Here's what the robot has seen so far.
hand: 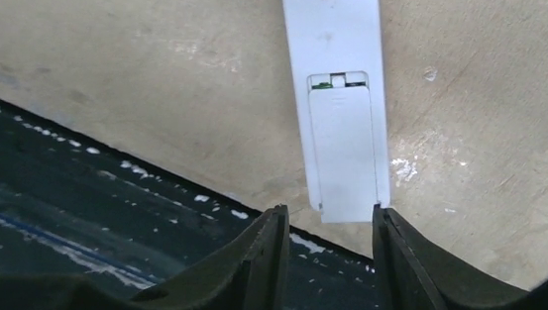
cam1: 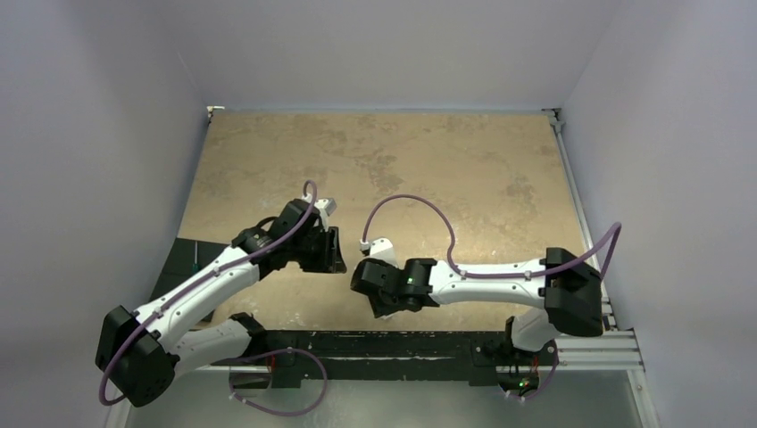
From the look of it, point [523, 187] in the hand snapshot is 18 cm from the camera.
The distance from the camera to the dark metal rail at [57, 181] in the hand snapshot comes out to 24 cm.
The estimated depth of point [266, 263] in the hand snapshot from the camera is 11 cm.
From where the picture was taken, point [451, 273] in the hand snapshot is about 8 cm away.
